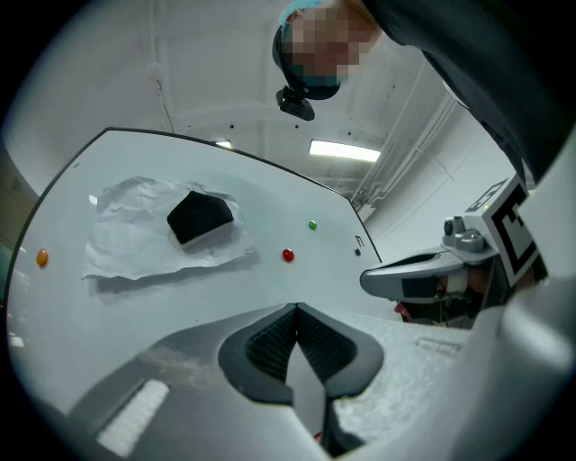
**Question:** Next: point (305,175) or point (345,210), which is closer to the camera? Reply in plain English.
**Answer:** From the camera's viewpoint, the closer of point (305,175) and point (345,210) is point (345,210).

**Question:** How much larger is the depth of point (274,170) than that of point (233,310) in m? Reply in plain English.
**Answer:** Point (274,170) is farther from the camera than point (233,310) by 0.3 m.

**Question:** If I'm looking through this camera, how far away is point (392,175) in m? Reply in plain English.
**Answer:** Looking through the camera, point (392,175) is about 2.5 m away.

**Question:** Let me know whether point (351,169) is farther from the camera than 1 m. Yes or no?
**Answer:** yes

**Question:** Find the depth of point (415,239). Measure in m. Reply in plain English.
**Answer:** The camera is separated from point (415,239) by 2.4 m.

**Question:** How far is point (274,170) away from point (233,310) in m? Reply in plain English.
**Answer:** The distance of point (274,170) from point (233,310) is about 0.5 m.

